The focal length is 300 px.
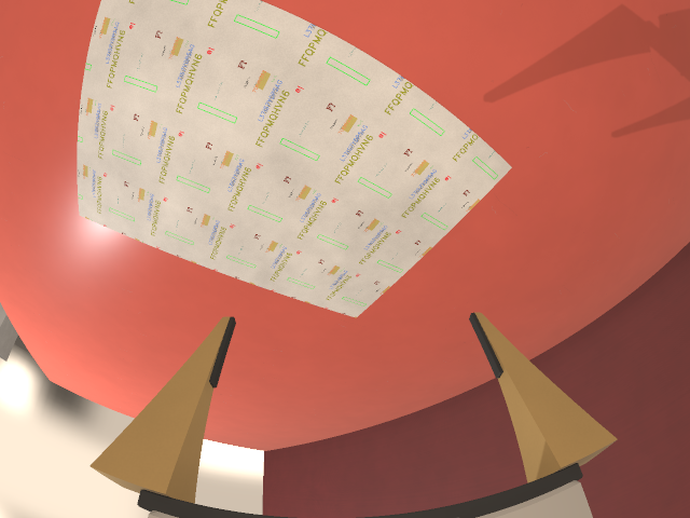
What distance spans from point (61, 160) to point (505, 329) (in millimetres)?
522

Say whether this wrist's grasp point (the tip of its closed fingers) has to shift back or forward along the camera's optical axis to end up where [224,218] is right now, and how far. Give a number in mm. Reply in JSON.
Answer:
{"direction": "forward", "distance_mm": 83}

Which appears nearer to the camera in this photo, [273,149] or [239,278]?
[273,149]

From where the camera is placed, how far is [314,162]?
18.3cm

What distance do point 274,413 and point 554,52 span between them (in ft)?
2.357

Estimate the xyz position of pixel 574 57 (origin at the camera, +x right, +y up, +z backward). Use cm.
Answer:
(15.1, 13.3, -12.2)

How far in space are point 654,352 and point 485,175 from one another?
44.1 cm

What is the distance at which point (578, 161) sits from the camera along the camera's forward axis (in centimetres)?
17.9

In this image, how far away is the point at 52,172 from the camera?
15.6 cm

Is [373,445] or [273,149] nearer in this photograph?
[273,149]

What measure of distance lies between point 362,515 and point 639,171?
86.1 cm

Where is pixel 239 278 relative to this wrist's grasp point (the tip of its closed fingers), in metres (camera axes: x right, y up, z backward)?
(-0.100, 0.008, -0.132)

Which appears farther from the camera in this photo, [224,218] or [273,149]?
[224,218]

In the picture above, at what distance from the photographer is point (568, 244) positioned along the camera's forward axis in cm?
24.6

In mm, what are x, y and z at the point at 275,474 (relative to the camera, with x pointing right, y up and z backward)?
(-270, -834, -921)

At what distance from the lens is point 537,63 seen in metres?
0.130

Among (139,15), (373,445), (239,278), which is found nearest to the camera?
(139,15)

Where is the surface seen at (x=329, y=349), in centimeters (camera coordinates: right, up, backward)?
(-2.0, -11.2, -35.9)

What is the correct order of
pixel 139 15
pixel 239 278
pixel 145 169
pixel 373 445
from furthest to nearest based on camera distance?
pixel 373 445, pixel 239 278, pixel 145 169, pixel 139 15

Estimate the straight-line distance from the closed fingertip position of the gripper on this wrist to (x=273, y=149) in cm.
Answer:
11.7

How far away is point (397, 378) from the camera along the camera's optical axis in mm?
444

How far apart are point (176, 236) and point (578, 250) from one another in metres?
0.395

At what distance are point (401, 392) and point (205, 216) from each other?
45.2cm

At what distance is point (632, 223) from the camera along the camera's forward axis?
22.6cm

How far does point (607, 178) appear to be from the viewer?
18.8 centimetres

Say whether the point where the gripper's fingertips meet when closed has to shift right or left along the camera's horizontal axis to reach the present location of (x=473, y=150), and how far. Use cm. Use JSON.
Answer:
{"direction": "right", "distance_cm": 8.2}

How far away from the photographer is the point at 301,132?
0.167 m
